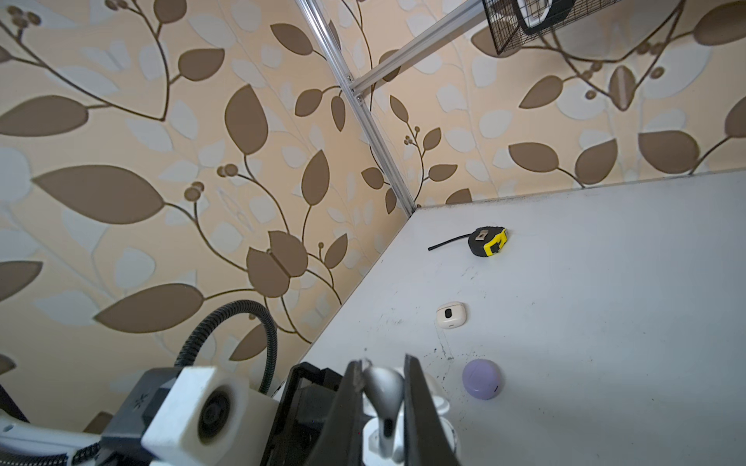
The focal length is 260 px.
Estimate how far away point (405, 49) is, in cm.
63.6
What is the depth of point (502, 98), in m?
0.59
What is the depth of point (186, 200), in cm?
52.4
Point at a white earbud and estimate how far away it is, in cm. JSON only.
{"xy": [383, 397], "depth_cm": 9.4}
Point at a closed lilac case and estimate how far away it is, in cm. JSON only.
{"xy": [482, 379], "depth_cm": 36.4}
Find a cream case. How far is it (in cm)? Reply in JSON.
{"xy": [451, 315], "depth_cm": 47.0}
